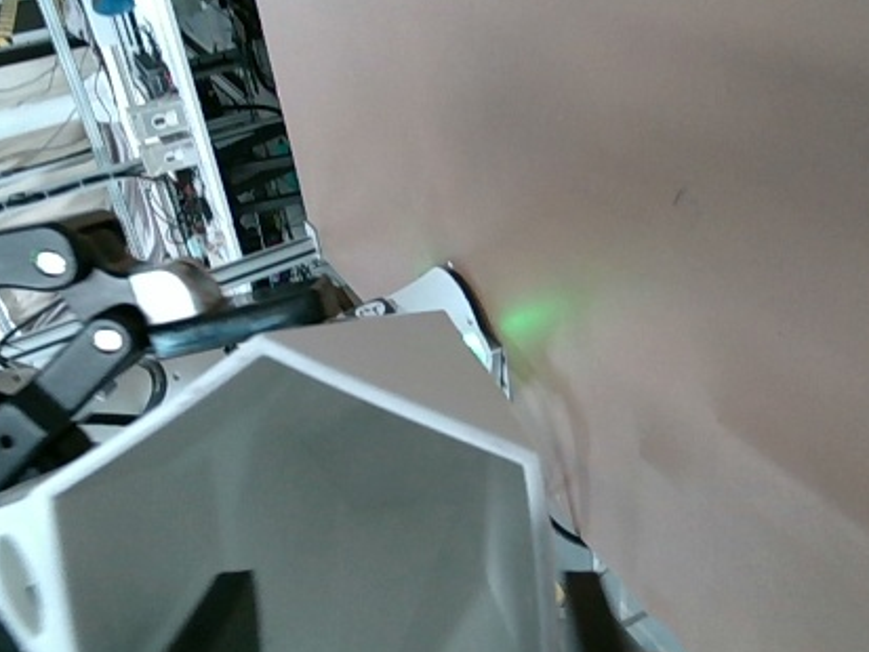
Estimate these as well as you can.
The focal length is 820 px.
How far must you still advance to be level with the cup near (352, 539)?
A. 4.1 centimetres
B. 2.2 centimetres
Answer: B
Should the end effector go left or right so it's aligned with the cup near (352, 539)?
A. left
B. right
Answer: A
